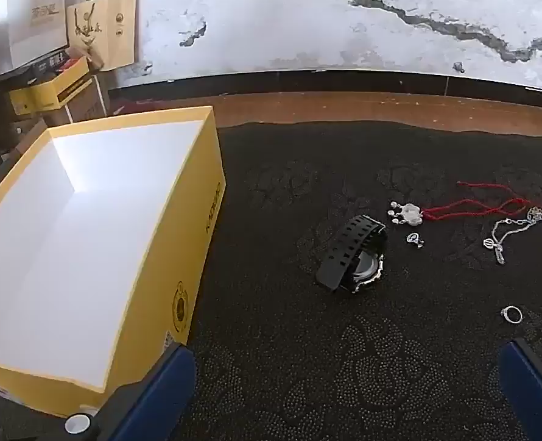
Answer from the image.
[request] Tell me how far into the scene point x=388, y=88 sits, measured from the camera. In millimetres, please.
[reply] 1615 mm.
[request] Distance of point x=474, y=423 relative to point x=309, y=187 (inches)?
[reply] 12.5 in.
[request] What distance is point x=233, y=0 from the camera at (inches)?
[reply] 55.8 in.
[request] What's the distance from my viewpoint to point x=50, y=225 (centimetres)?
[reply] 43.8 cm.
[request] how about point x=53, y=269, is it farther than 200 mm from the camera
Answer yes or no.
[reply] Yes.
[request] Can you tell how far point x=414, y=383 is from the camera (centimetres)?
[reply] 26.1 cm.
